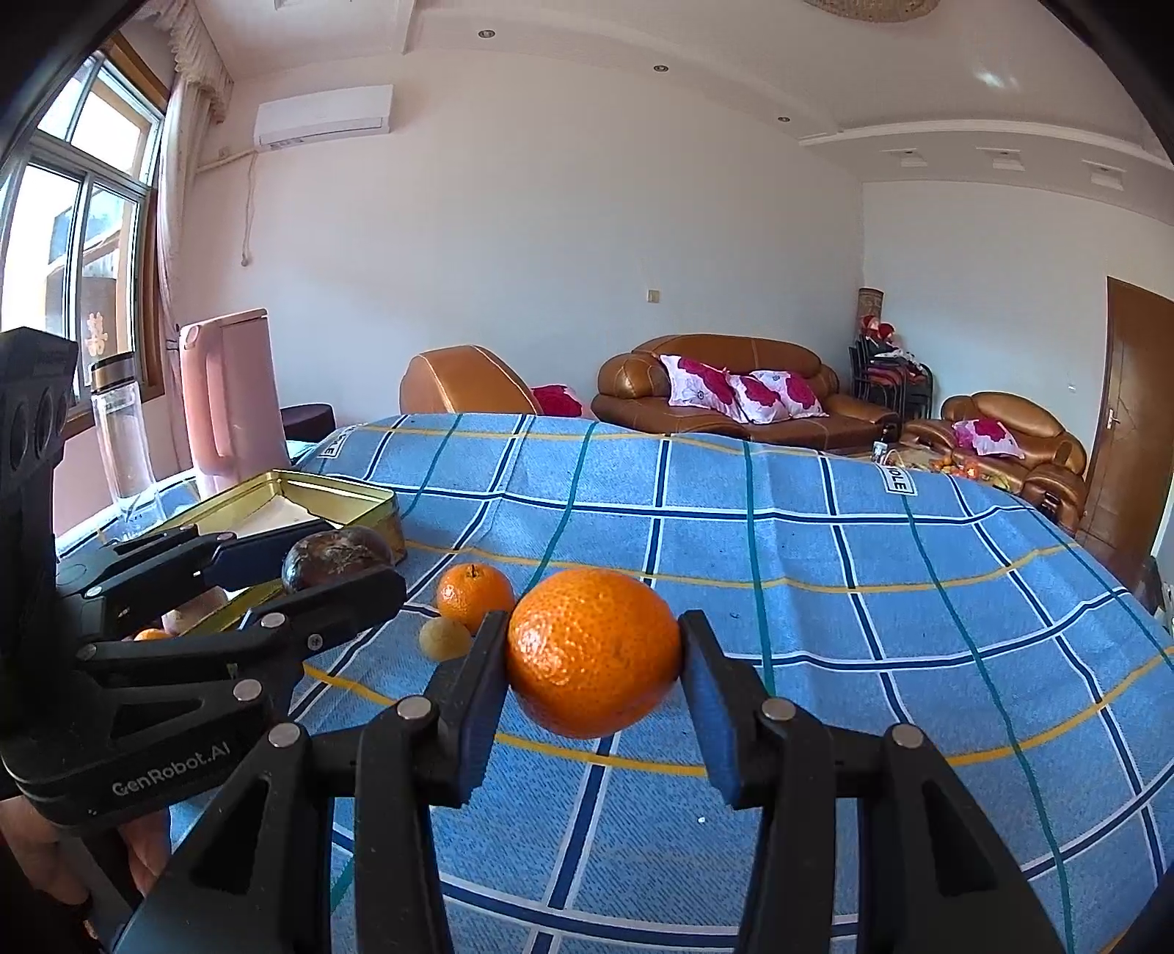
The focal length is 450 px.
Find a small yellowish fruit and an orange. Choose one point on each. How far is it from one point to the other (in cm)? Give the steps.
Small yellowish fruit: pixel (446, 641), depth: about 22.2 cm
Orange: pixel (593, 654), depth: about 9.3 cm
Offset in the image plane: about 8.7 cm
Depth offset = 22.2 - 9.3 = 12.9 cm
Distance = sqrt(offset in the image plane^2 + depth offset^2) = sqrt(8.7^2 + 12.9^2) = 15.6 cm
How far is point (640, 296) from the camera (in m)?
2.69
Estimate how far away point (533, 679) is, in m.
0.09
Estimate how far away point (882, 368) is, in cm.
306.8
